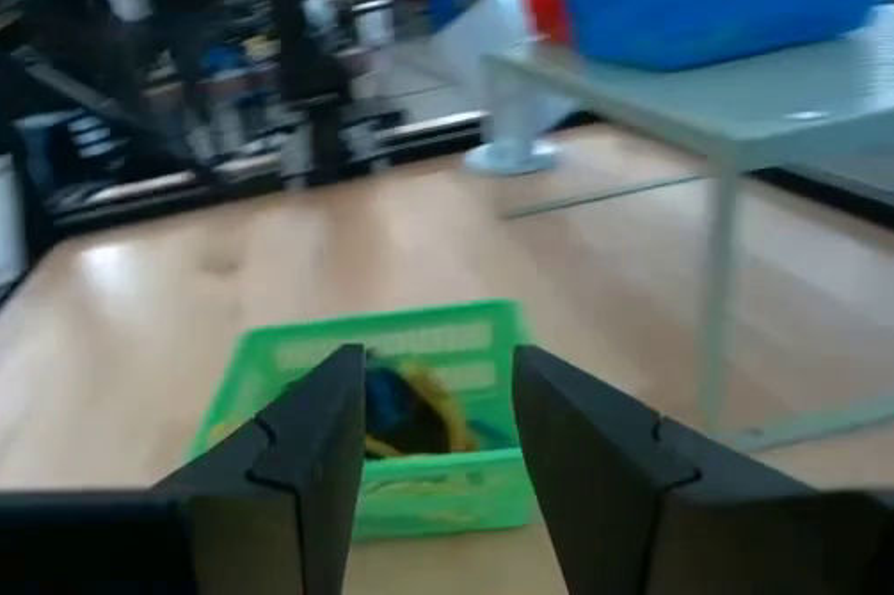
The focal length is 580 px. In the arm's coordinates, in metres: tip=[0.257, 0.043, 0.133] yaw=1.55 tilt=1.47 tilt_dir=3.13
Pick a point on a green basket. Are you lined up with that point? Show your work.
Green basket: at (459, 491)
Spot straight below the gripper: below the picture
Offset right in the picture ~ -0.003 m
Offset up in the picture ~ 0.078 m
Picture right, in the arm's axes = (cos(yaw), sin(yaw)) = (cos(1.55), sin(1.55)) = (0.021, 1.000)
Picture up, in the arm's axes = (-sin(yaw), cos(yaw)) = (-1.000, 0.021)
Move = offset right * picture right + offset up * picture up = -0.003 * (0.021, 1.000) + 0.078 * (-1.000, 0.021) = (-0.078, -0.001) m
New position = tip + move = (0.257, 0.043) + (-0.078, -0.001) = (0.179, 0.042) m
Distance to move = sqrt((-0.078)**2 + (-0.001)**2) = 0.078 m
Lined up (within 0.02 m)? 0.078 >= 0.02, so no
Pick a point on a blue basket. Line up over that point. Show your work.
Blue basket: at (669, 11)
Spot straight below the gripper: below the picture
Offset right in the picture ~ 0.133 m
Offset up in the picture ~ 0.219 m
Picture right, in the arm's axes = (cos(yaw), sin(yaw)) = (cos(1.55), sin(1.55)) = (0.021, 1.000)
Picture up, in the arm's axes = (-sin(yaw), cos(yaw)) = (-1.000, 0.021)
Move = offset right * picture right + offset up * picture up = 0.133 * (0.021, 1.000) + 0.219 * (-1.000, 0.021) = (-0.216, 0.138) m
New position = tip + move = (0.257, 0.043) + (-0.216, 0.138) = (0.041, 0.181) m
Distance to move = sqrt((-0.216)**2 + 0.138**2) = 0.256 m
Lined up before the move (within 0.02 m)? 0.256 >= 0.02, so no
